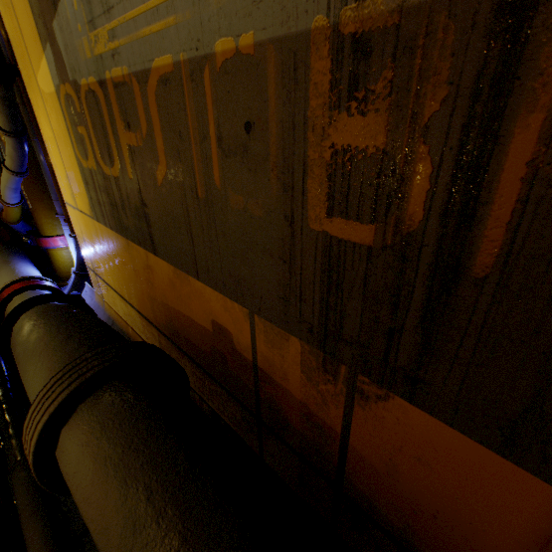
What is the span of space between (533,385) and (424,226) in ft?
2.00

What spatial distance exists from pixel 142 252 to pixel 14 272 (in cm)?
392

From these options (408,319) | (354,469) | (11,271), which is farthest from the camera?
(11,271)

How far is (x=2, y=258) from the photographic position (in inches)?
237

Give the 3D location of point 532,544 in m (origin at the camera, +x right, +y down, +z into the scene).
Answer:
(0.97, 1.02, 1.20)

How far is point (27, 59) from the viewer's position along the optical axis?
372 cm

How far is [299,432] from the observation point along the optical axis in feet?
7.06

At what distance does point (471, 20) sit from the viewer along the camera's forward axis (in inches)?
33.2

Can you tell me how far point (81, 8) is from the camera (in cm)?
234

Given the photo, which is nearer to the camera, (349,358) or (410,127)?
(410,127)

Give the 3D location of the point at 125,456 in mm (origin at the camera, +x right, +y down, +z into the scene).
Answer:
(-706, 846, 1456)

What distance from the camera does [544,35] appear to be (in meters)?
0.76

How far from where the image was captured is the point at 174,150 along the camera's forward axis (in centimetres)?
208

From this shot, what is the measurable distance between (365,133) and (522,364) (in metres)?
0.92

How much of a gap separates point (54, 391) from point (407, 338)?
1.82 meters

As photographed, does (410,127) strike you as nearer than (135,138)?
Yes

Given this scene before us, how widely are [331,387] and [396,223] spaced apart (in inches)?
39.4

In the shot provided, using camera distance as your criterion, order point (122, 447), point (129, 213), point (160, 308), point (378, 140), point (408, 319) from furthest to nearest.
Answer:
point (160, 308)
point (129, 213)
point (122, 447)
point (408, 319)
point (378, 140)

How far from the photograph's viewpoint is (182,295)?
2.81 metres

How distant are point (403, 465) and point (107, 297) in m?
4.83

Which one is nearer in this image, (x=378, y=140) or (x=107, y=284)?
(x=378, y=140)

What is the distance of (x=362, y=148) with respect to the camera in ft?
3.82

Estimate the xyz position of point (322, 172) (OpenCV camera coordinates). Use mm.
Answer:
(190, -422, 1320)
